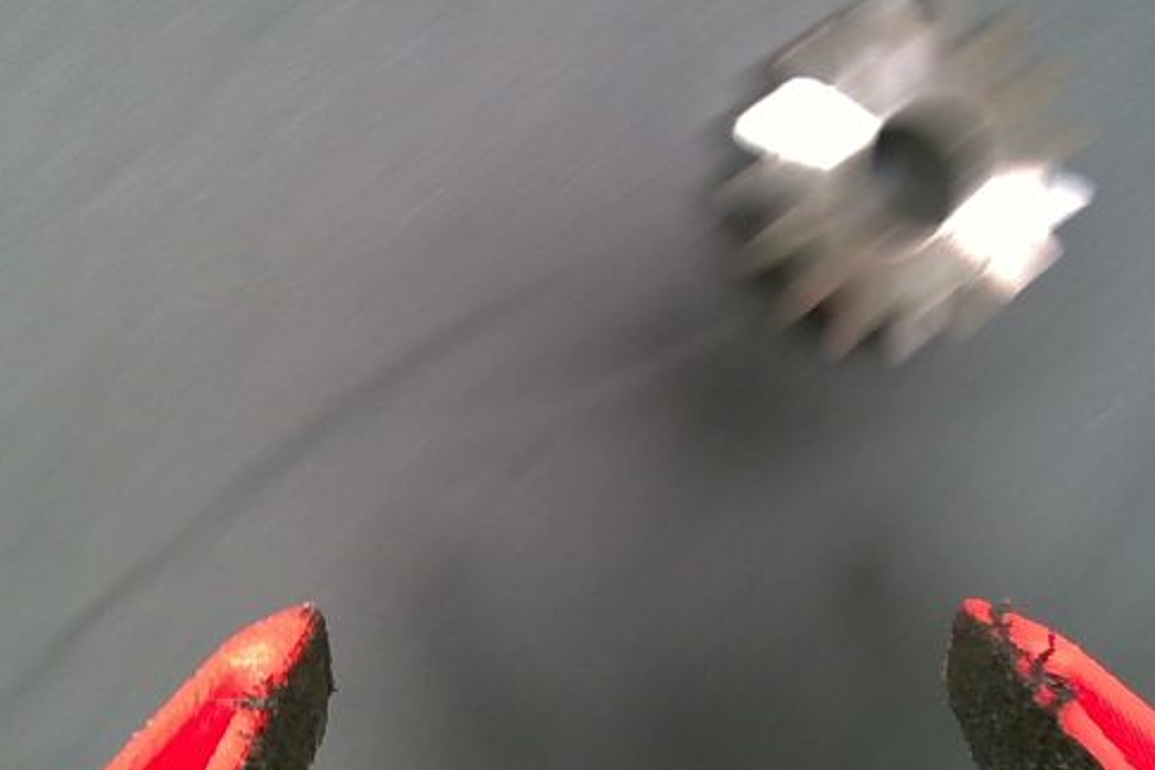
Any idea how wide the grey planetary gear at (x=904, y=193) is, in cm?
5.0

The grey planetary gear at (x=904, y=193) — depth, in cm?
11.4

